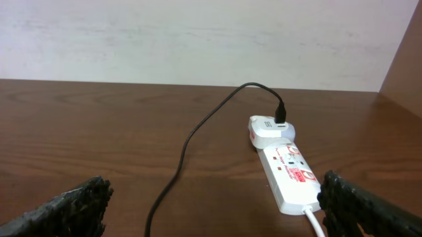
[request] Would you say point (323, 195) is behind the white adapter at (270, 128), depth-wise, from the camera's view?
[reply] No
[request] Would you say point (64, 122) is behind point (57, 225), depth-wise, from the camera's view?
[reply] Yes
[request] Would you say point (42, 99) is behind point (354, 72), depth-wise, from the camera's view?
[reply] No
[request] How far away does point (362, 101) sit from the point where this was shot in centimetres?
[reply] About 58.5 centimetres
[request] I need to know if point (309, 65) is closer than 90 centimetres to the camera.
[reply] Yes
